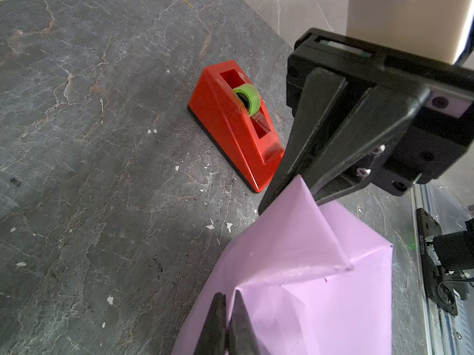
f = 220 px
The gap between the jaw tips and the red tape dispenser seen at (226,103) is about 215 millimeters.
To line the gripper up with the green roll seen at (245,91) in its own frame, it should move 26 millimeters right and 64 millimeters up.
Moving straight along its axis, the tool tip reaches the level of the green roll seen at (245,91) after 211 millimeters.
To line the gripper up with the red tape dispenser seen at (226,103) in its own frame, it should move 3 millimeters right and 52 millimeters up.
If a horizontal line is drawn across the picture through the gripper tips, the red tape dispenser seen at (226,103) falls above it.
